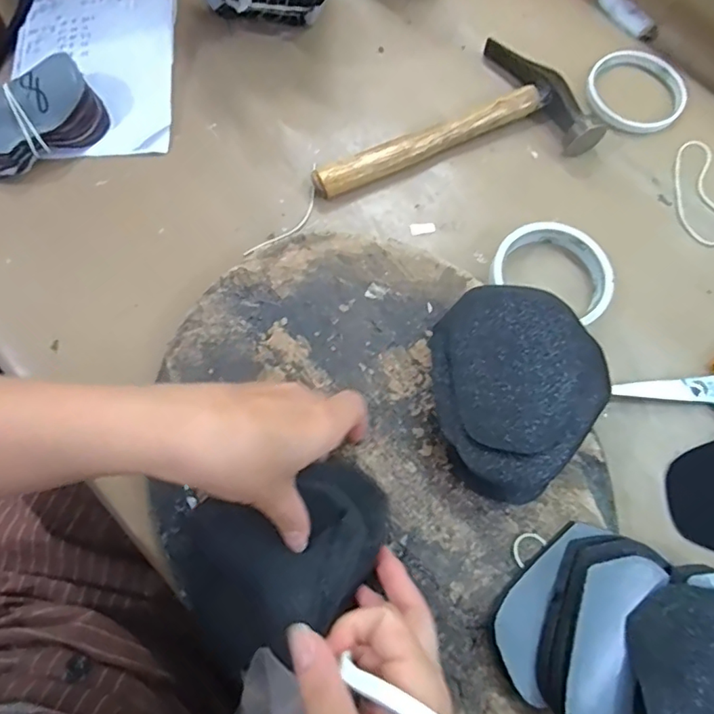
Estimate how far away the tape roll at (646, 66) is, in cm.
47.6
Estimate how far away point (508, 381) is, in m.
0.33
